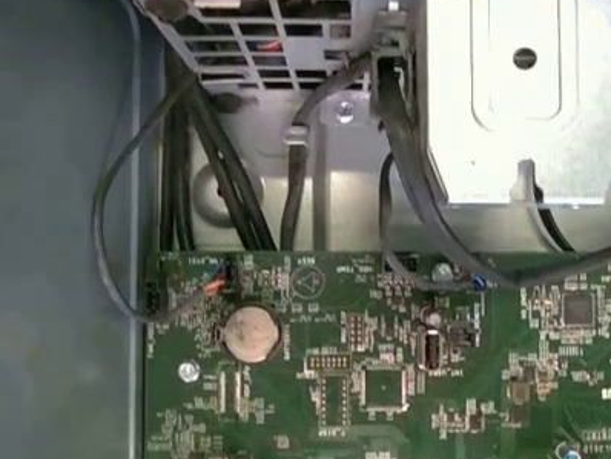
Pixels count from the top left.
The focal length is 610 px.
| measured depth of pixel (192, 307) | 9.1 inches |
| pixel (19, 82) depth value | 6.1 inches |
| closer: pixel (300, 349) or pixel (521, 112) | pixel (521, 112) |
